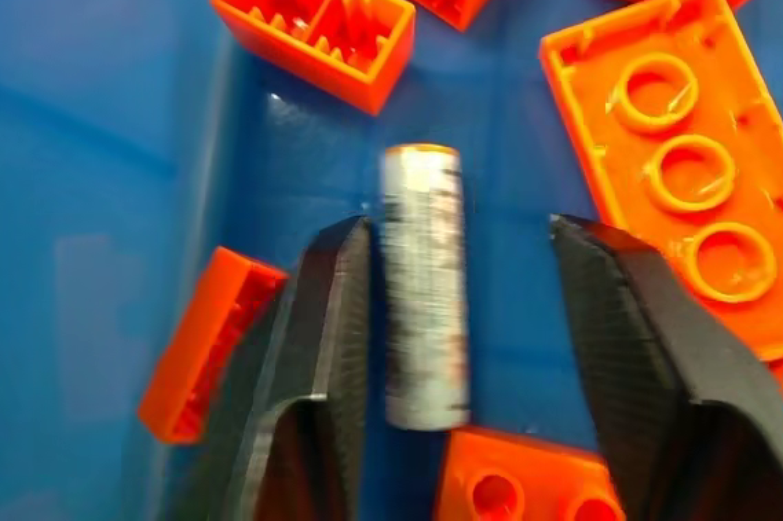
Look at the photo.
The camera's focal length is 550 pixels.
the battery long side (centimetres): 5
distance from camera to the crowding orange brick (centimetres): 10
d(the crowding orange brick, the battery) (centimetres): 5
